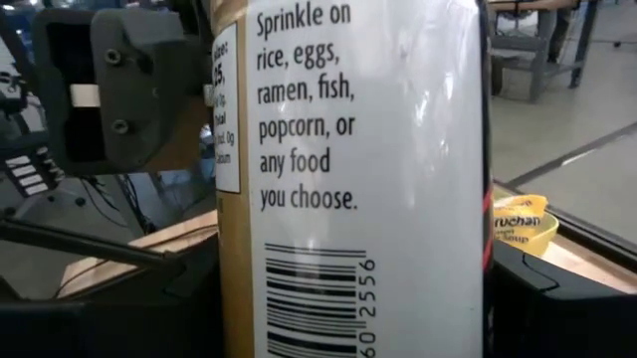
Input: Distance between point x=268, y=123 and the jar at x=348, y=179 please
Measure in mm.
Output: Looks like 18 mm.
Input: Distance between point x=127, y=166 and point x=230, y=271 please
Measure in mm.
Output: Looks like 81 mm.
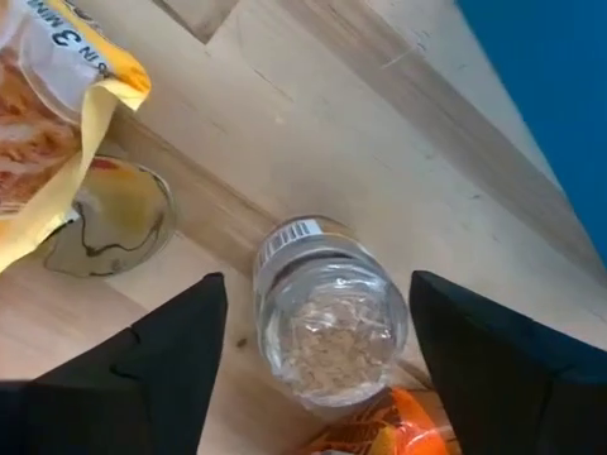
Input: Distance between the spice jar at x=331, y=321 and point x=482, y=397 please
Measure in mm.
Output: Looks like 35 mm.
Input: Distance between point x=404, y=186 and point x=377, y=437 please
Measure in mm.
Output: Looks like 89 mm.
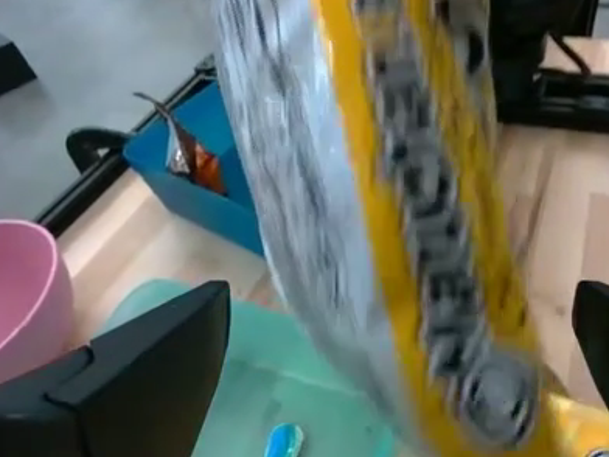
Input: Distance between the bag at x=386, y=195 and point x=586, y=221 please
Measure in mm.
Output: Looks like 374 mm.
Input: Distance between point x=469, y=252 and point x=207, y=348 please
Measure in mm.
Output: Looks like 54 mm.
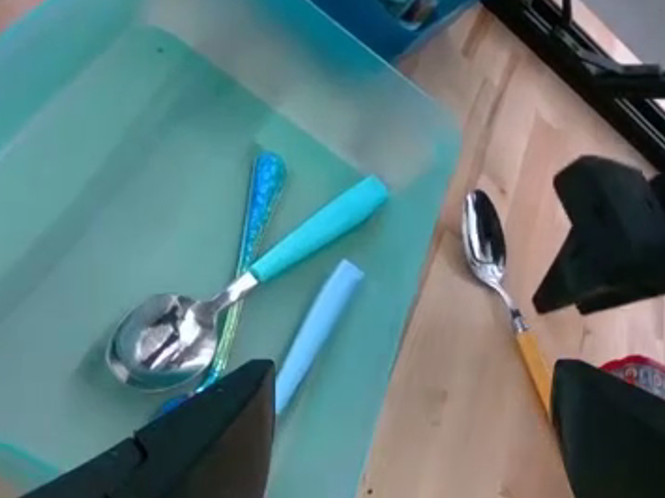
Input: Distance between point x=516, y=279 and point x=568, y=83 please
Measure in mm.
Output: Looks like 275 mm.
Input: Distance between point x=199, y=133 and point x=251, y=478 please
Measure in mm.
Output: Looks like 265 mm.
